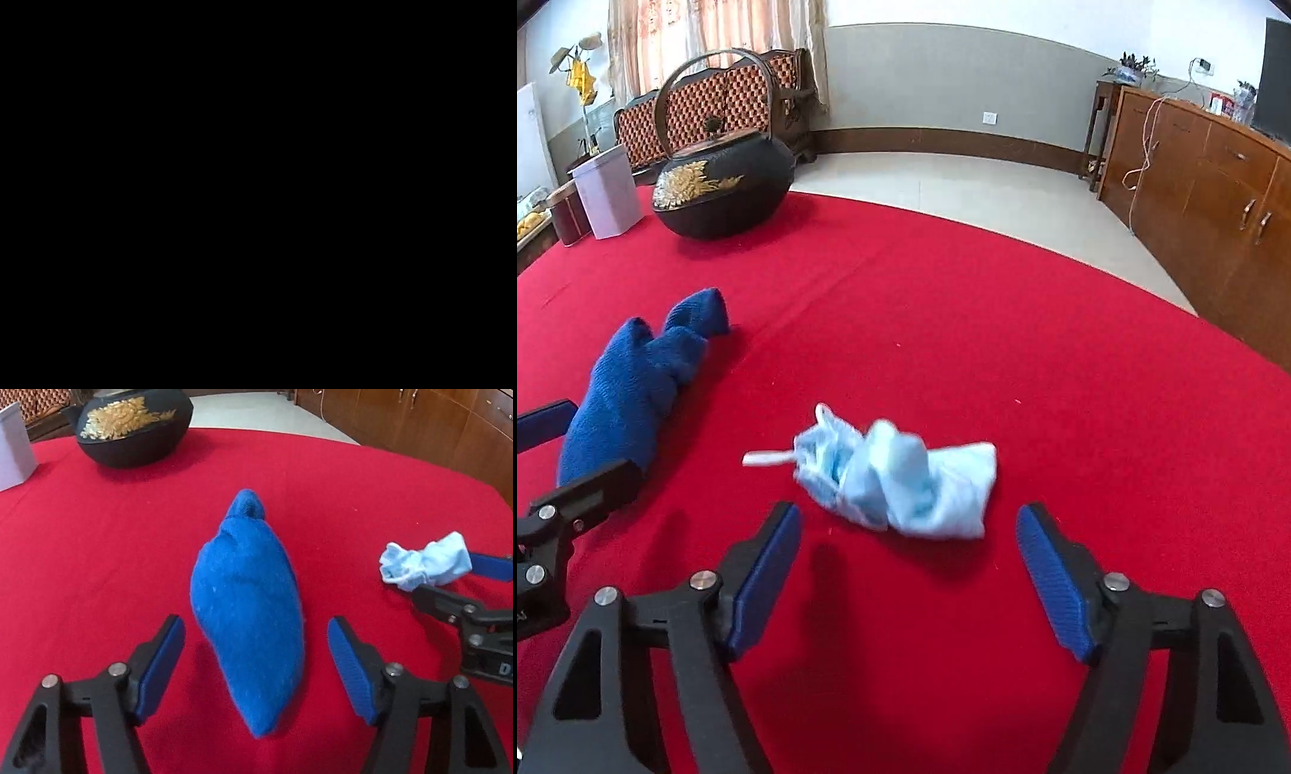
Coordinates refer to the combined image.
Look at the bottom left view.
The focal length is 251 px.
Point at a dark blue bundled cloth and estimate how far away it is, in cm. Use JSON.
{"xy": [249, 603], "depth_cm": 10.4}
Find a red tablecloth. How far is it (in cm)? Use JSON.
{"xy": [97, 541], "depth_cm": 17.7}
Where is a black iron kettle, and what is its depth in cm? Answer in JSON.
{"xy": [134, 426], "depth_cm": 20.3}
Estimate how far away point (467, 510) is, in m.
0.240
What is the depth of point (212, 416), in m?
1.645
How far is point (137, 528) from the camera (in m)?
0.187
